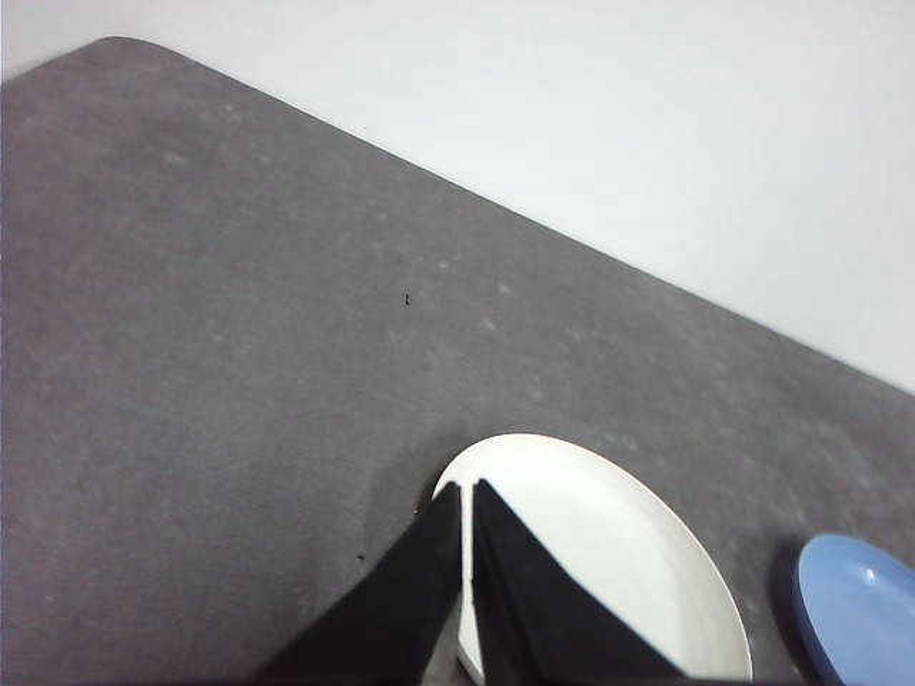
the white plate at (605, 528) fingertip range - 0.325 metres.
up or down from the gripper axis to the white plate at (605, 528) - Down.
